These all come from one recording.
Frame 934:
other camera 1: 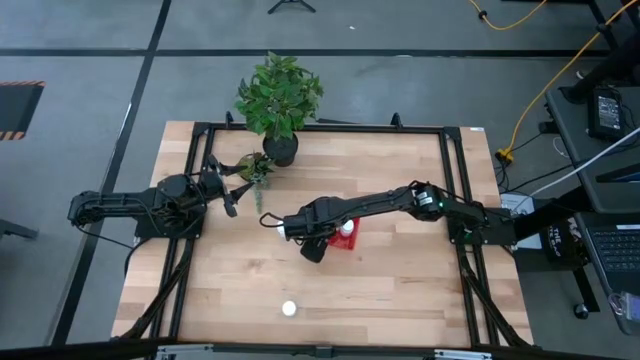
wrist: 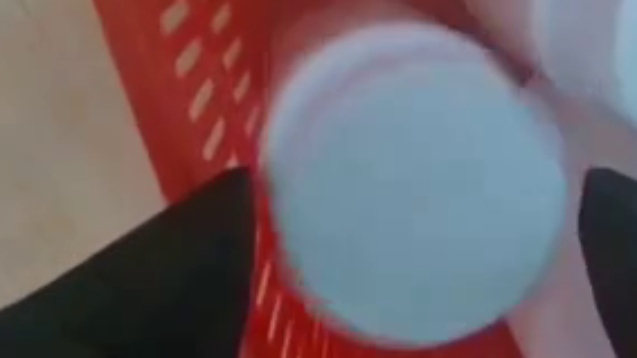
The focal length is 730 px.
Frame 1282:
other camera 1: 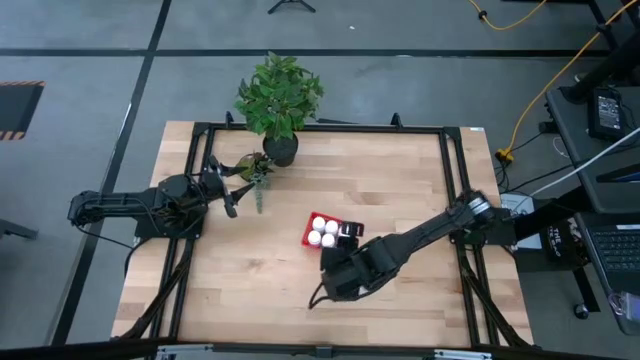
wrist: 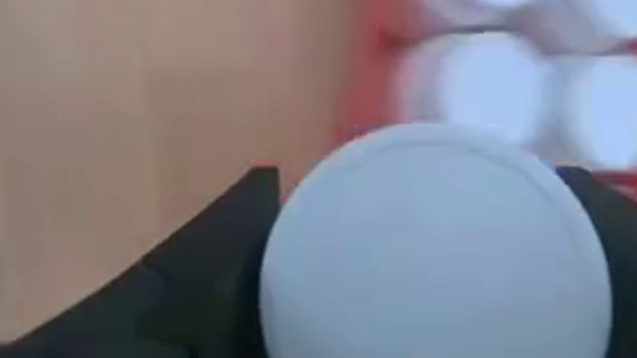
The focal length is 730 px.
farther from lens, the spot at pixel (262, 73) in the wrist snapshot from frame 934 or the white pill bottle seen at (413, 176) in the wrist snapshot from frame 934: spot at pixel (262, 73) in the wrist snapshot from frame 934
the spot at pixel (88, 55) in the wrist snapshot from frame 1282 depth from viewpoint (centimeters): 25.2
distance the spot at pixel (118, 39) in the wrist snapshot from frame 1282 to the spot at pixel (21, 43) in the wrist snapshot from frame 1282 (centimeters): 3.2
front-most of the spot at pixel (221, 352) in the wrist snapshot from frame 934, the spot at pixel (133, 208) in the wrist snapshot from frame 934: spot at pixel (221, 352) in the wrist snapshot from frame 934
